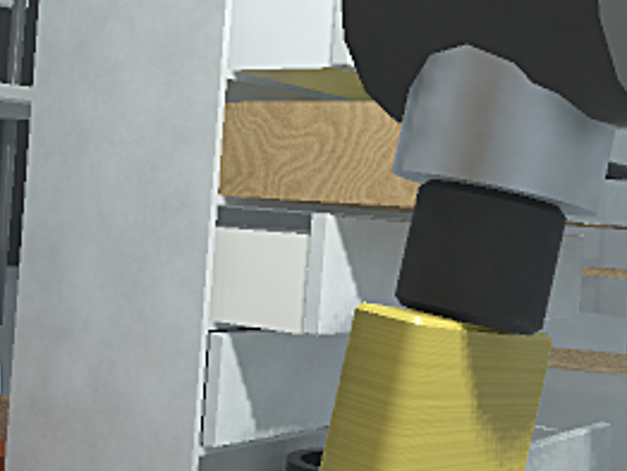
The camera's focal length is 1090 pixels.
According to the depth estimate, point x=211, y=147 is seventy-eight centimetres from the camera.
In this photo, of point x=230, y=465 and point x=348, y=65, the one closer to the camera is point x=348, y=65.
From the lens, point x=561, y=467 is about ninety-seven centimetres away.
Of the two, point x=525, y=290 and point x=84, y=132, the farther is point x=84, y=132.
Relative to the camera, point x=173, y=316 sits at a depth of seventy-nine centimetres.
